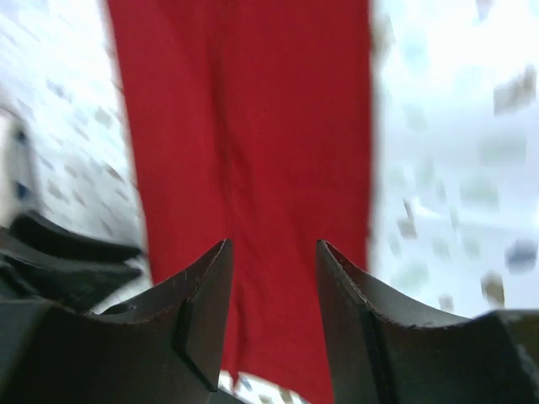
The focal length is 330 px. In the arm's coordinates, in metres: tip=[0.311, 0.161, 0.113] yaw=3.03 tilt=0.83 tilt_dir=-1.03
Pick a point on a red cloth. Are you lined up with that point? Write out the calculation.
Red cloth: at (248, 92)
Going straight down, the gripper lands at: (350, 204)
Offset right in the image ≈ -0.077 m
Offset up in the image ≈ 0.075 m
Image right, in the arm's axes = (cos(yaw), sin(yaw)) = (cos(3.03), sin(3.03)) = (-0.994, 0.111)
Image up, in the arm's axes = (-sin(yaw), cos(yaw)) = (-0.111, -0.994)
Move = offset right × image right + offset up × image up = -0.077 × (-0.994, 0.111) + 0.075 × (-0.111, -0.994) = (0.068, -0.083) m
New position = tip + move = (0.311, 0.161) + (0.068, -0.083) = (0.379, 0.078) m
Distance to move = √(0.068² + (-0.083)²) = 0.107 m
Lined up (within 0.02 m)? 0.107 ≥ 0.02, so no
